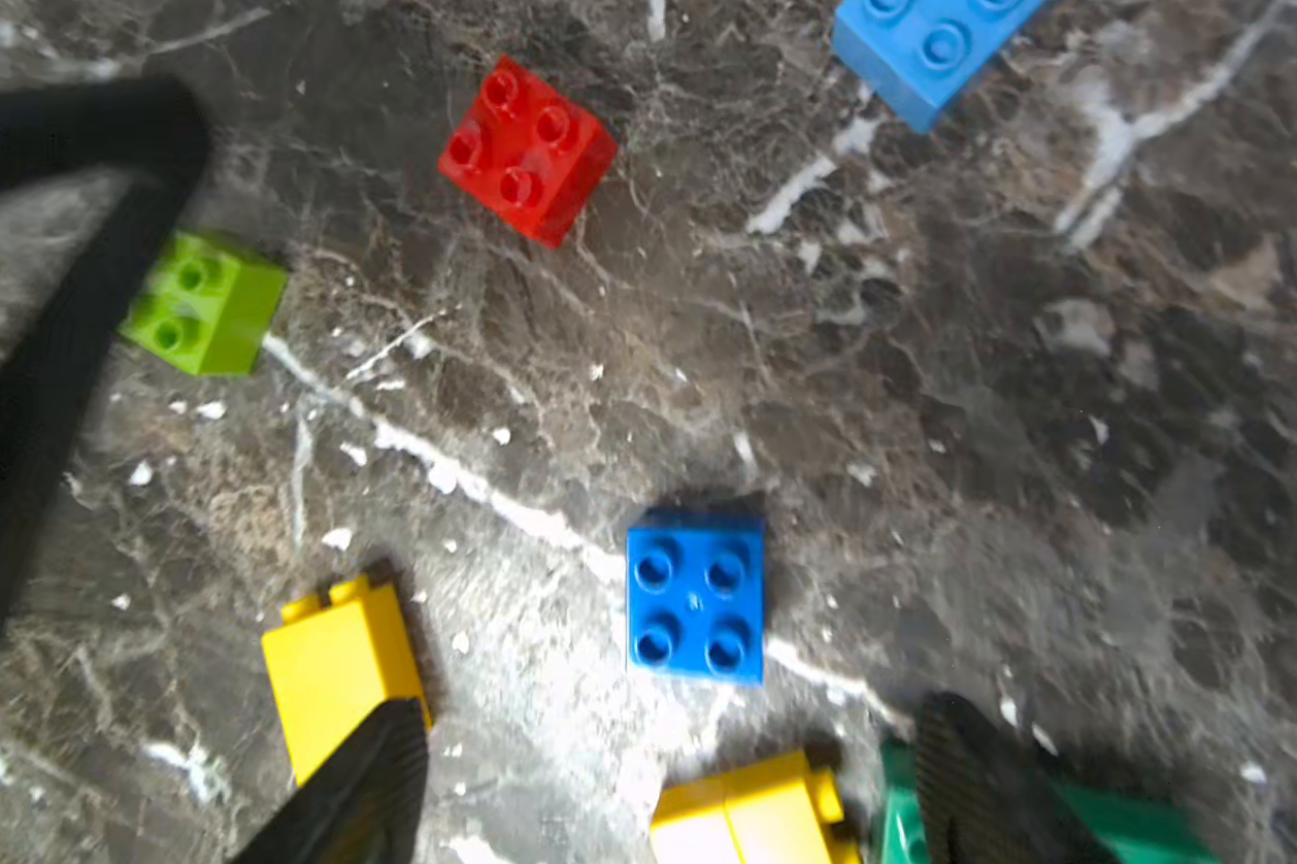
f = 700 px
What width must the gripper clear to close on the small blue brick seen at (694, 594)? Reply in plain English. 3 cm or so.
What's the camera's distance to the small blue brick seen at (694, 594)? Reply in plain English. Close to 16 cm.
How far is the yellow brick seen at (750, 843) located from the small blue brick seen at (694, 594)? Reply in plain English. Looks like 5 cm.
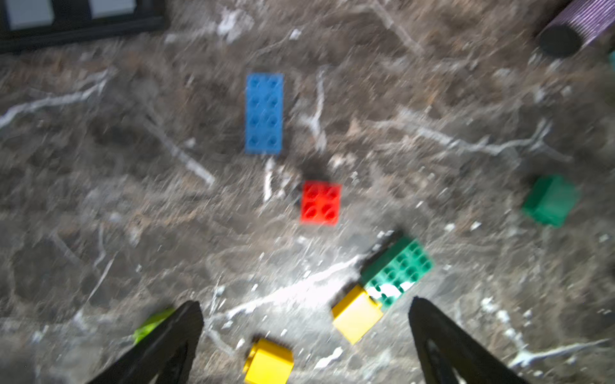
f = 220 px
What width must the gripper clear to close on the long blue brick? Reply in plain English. 3 cm or so.
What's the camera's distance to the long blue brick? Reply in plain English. Close to 19 cm.
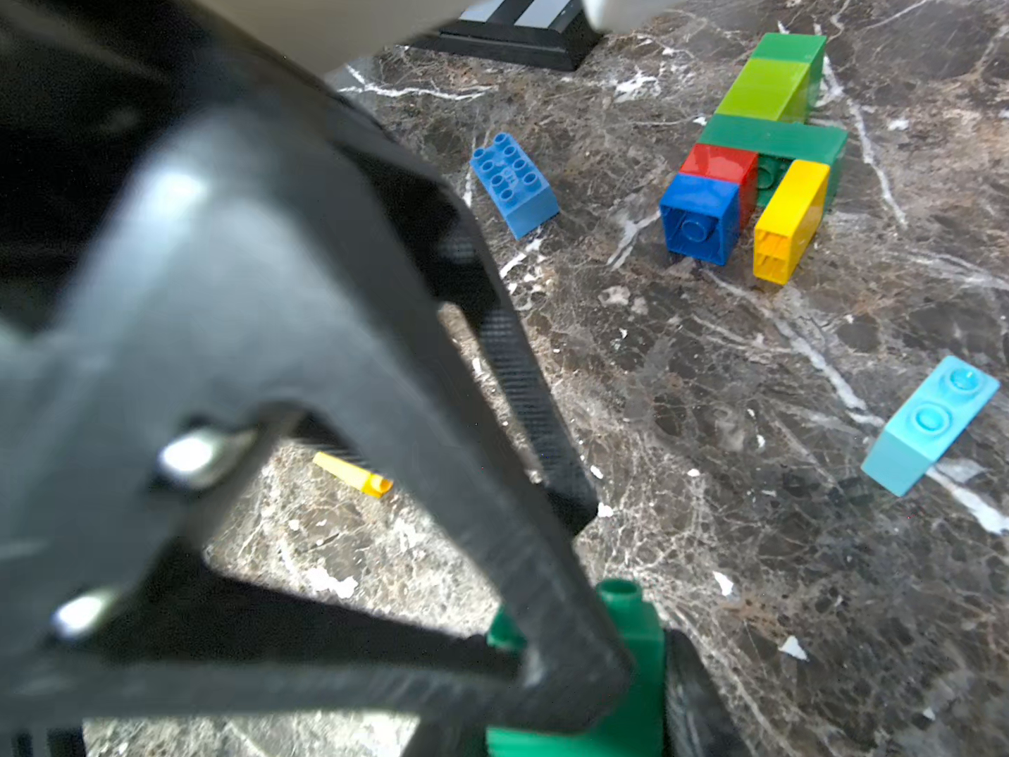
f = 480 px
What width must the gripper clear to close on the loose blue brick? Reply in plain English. 3 cm or so.
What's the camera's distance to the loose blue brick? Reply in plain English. Close to 29 cm.
